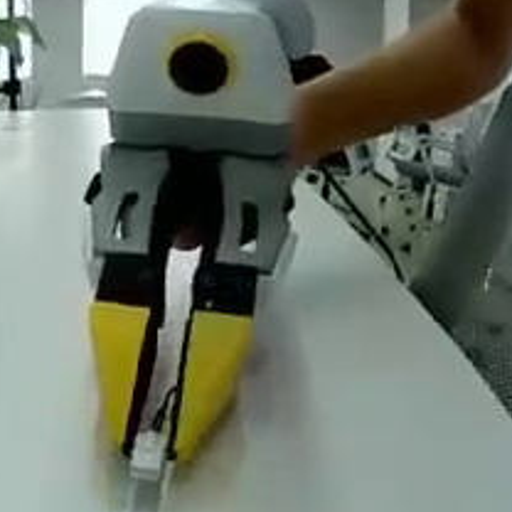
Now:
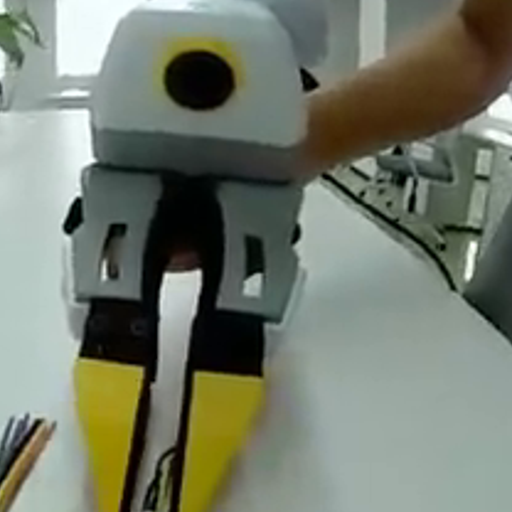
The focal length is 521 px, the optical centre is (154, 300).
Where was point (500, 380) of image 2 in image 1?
[425, 360]
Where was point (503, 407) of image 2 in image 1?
[419, 385]
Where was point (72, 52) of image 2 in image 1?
[98, 53]
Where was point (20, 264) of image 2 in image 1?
out of view
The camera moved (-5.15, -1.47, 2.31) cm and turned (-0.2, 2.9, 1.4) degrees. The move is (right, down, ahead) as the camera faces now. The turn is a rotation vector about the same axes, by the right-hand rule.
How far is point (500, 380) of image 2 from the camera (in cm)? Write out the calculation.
Match in image 1: (425, 360)
Lens distortion: too large to triangulate
Depth ≈ 22.2 cm
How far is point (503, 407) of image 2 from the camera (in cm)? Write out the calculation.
Match in image 1: (419, 385)
Lens distortion: too large to triangulate
Depth ≈ 20.2 cm
